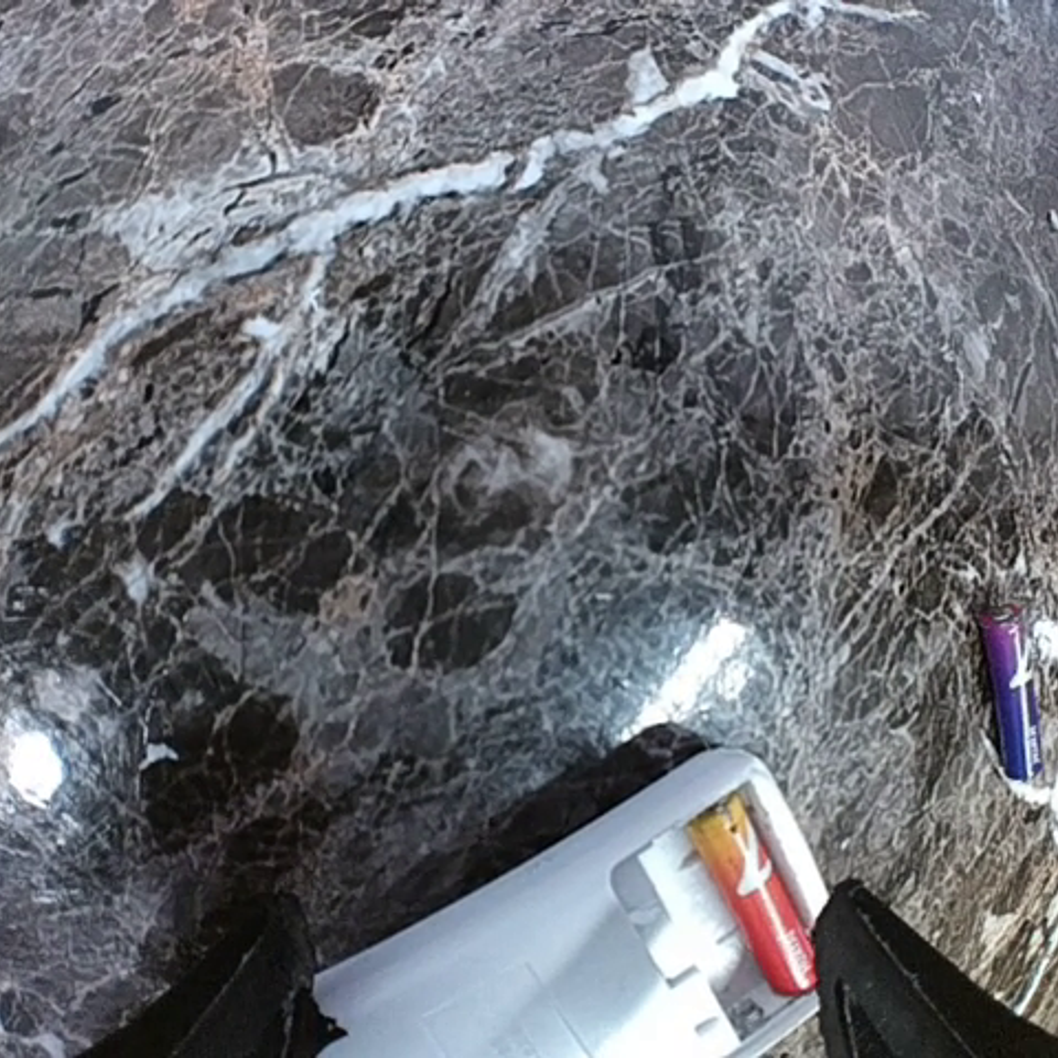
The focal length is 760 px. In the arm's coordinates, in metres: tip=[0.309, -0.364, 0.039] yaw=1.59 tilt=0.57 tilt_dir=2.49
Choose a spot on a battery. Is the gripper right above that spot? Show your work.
Battery: pixel (1001, 622)
Spot straight below the gripper: (546, 907)
Error right in the image ≈ 0.109 m
Error up in the image ≈ 0.033 m
Image right, in the arm's axes = (cos(yaw), sin(yaw)) = (cos(1.59), sin(1.59)) = (-0.019, 1.000)
Image up, in the arm's axes = (-sin(yaw), cos(yaw)) = (-1.000, -0.019)
Move = error right × image right + error up × image up = 0.109 × (-0.019, 1.000) + 0.033 × (-1.000, -0.019) = (-0.035, 0.108) m
New position = tip + move = (0.309, -0.364) + (-0.035, 0.108) = (0.274, -0.256) m
Distance to move = √((-0.035)² + 0.108²) = 0.114 m
Lined up (within 0.02 m)? 0.114 ≥ 0.02, so no
